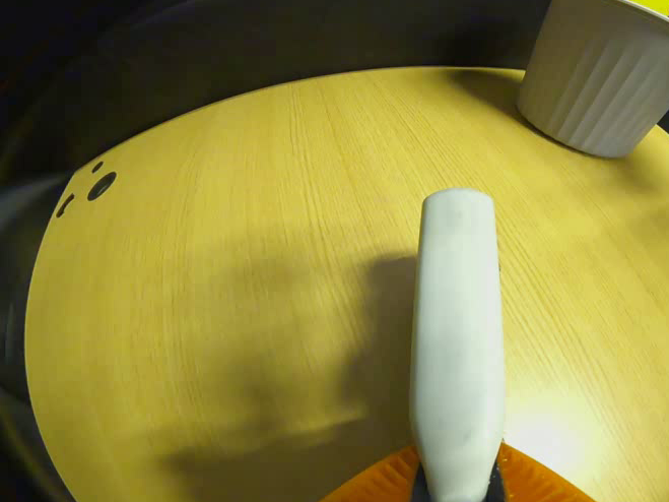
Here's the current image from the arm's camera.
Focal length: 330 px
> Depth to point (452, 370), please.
87 millimeters from the camera.
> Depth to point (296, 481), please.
135 millimeters from the camera.
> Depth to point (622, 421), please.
112 millimeters from the camera.
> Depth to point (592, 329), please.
152 millimeters from the camera.
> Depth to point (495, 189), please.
226 millimeters from the camera.
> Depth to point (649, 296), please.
156 millimeters from the camera.
